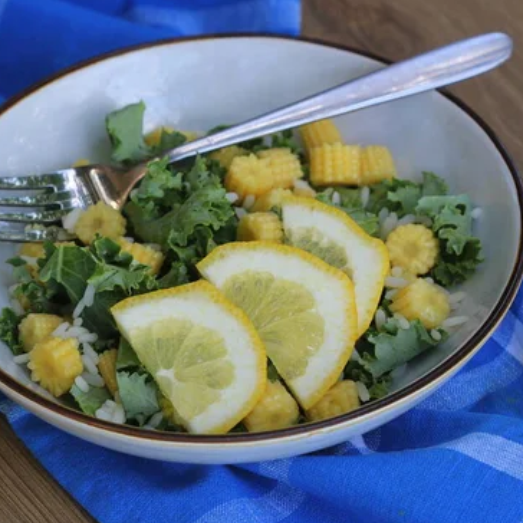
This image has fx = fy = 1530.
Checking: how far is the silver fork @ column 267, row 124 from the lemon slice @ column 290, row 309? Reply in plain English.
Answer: Around 0.087 m.
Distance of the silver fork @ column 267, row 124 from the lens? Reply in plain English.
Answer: 0.510 m.
